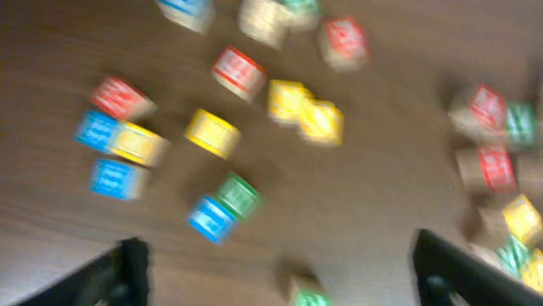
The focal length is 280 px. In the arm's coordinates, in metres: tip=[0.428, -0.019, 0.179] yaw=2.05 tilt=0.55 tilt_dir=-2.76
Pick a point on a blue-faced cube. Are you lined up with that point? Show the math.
Blue-faced cube: pixel (120, 178)
Where the gripper would land: (258, 203)
Offset right in the picture ≈ -0.125 m
Offset up in the picture ≈ 0.023 m
Picture right, in the arm's axes = (cos(yaw), sin(yaw)) = (cos(2.05), sin(2.05)) = (-0.461, 0.887)
Picture up, in the arm's axes = (-sin(yaw), cos(yaw)) = (-0.887, -0.461)
Move = offset right × picture right + offset up × picture up = -0.125 × (-0.461, 0.887) + 0.023 × (-0.887, -0.461) = (0.037, -0.121) m
Goal = tip + move = (0.428, -0.019) + (0.037, -0.121) = (0.465, -0.140) m
Distance to move = √(0.037² + (-0.121)²) = 0.127 m
Lined up (within 0.02 m)? 0.127 ≥ 0.02, so no
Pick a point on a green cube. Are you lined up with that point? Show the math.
Green cube: pixel (238, 195)
Where the gripper would land: (258, 203)
Offset right in the picture ≈ -0.019 m
Offset up in the picture ≈ 0.009 m
Picture right, in the arm's axes = (cos(yaw), sin(yaw)) = (cos(2.05), sin(2.05)) = (-0.461, 0.887)
Picture up, in the arm's axes = (-sin(yaw), cos(yaw)) = (-0.887, -0.461)
Move = offset right × picture right + offset up × picture up = -0.019 × (-0.461, 0.887) + 0.009 × (-0.887, -0.461) = (0.001, -0.021) m
Goal = tip + move = (0.428, -0.019) + (0.001, -0.021) = (0.429, -0.040) m
Distance to move = √(0.001² + (-0.021)²) = 0.021 m
Lined up (within 0.02 m)? 0.021 ≥ 0.02, so no
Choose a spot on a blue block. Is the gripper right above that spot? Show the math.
Blue block: pixel (212, 219)
Where the gripper would land: (258, 203)
Offset right in the picture ≈ -0.042 m
Offset up in the picture ≈ -0.012 m
Picture right, in the arm's axes = (cos(yaw), sin(yaw)) = (cos(2.05), sin(2.05)) = (-0.461, 0.887)
Picture up, in the arm's axes = (-sin(yaw), cos(yaw)) = (-0.887, -0.461)
Move = offset right × picture right + offset up × picture up = -0.042 × (-0.461, 0.887) + (-0.012) × (-0.887, -0.461) = (0.030, -0.032) m
Goal = tip + move = (0.428, -0.019) + (0.030, -0.032) = (0.458, -0.051) m
Distance to move = √(0.030² + (-0.032)²) = 0.044 m
Lined up (within 0.02 m)? 0.044 ≥ 0.02, so no
